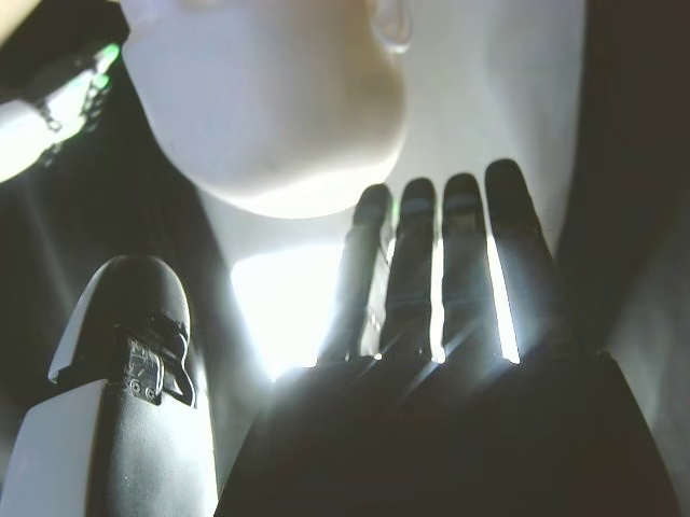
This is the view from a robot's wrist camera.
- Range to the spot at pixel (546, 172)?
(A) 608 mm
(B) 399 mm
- (B) 399 mm
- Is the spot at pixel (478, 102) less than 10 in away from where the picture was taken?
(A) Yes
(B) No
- (B) No
